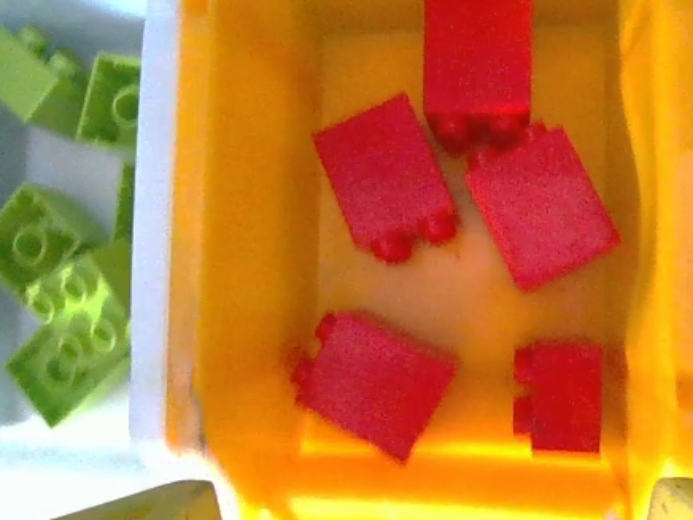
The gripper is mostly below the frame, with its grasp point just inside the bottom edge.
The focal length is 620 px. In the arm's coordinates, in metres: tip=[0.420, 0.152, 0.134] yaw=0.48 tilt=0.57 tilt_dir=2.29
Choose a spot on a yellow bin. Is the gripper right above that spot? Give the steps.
Yellow bin: at (421, 512)
Going straight down, the gripper lands at: (485, 413)
Error right in the picture: about -0.015 m
Error up in the picture: about -0.022 m
Picture right, in the arm's axes = (cos(yaw), sin(yaw)) = (cos(0.48), sin(0.48)) = (0.887, 0.462)
Picture up, in the arm's axes = (-sin(yaw), cos(yaw)) = (-0.462, 0.887)
Move = error right * picture right + error up * picture up = -0.015 * (0.887, 0.462) + (-0.022) * (-0.462, 0.887) = (-0.003, -0.026) m
New position = tip + move = (0.420, 0.152) + (-0.003, -0.026) = (0.417, 0.126) m
Distance to move = sqrt((-0.003)^2 + (-0.026)^2) = 0.026 m
Lined up (within 0.02 m)? 0.026 >= 0.02, so no
